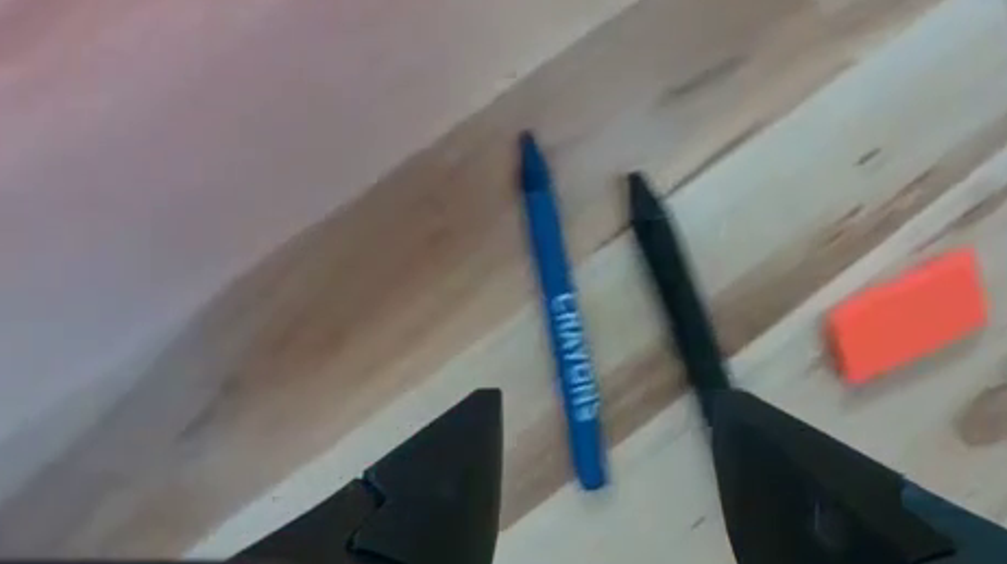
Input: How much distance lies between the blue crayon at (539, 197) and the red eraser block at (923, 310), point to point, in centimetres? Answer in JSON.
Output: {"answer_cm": 11}
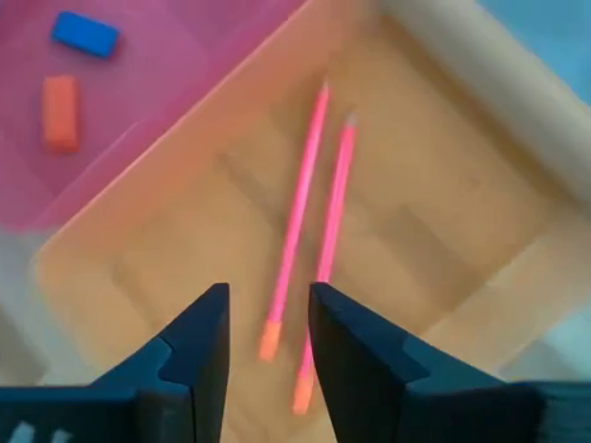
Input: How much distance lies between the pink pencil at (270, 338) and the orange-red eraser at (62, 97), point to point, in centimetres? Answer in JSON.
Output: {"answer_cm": 21}
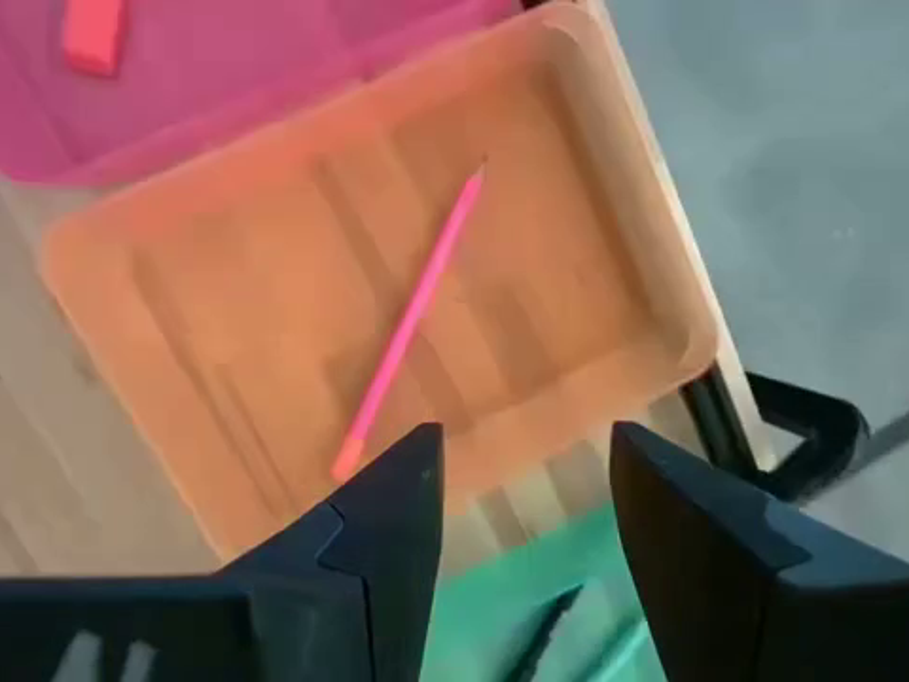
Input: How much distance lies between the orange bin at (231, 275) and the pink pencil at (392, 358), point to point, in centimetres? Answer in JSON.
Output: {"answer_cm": 9}
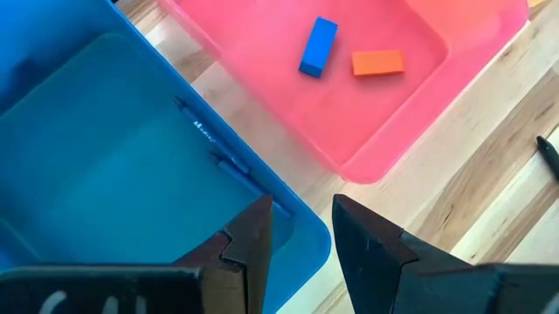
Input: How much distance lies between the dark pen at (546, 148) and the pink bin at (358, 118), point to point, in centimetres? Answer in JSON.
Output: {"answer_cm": 18}
